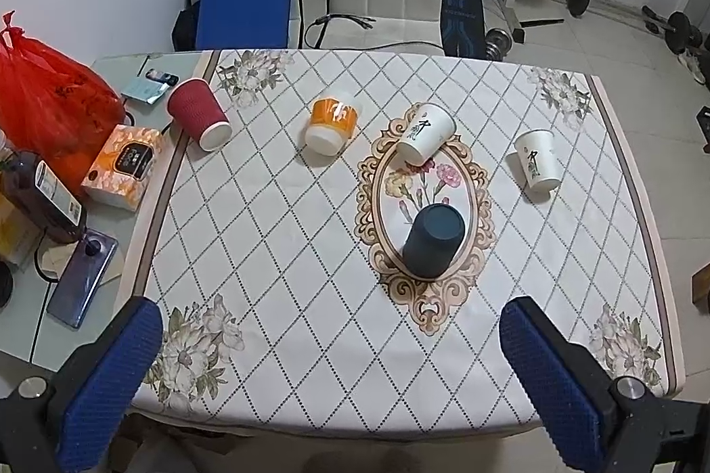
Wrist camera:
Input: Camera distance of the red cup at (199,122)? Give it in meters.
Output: 0.630 meters.
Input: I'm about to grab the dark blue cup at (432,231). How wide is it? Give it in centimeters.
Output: 6.5 centimeters.
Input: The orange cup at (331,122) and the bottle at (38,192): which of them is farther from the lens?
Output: The orange cup.
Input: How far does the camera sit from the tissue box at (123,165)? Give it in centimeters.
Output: 59.5 centimeters.
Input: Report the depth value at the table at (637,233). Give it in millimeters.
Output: 560 millimeters.
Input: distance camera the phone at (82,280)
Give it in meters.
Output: 0.533 meters.
